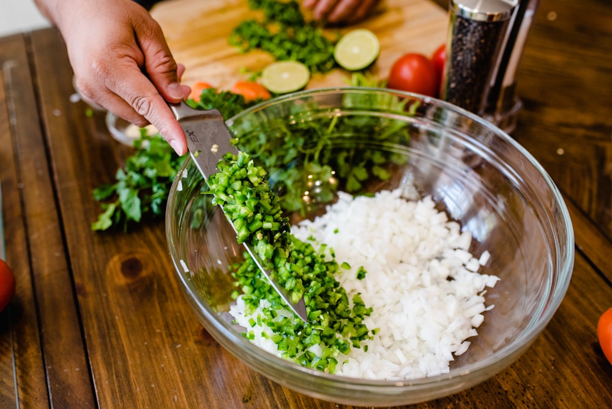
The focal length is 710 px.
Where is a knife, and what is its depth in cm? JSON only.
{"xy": [207, 160], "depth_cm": 52.4}
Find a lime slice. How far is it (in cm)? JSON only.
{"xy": [285, 76], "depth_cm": 73.0}
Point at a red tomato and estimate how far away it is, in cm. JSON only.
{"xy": [414, 75], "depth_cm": 69.9}
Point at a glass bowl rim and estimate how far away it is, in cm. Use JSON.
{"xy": [410, 383], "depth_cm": 43.5}
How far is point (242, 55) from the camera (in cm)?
79.1
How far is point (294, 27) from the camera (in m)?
0.826
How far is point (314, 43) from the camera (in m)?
0.786
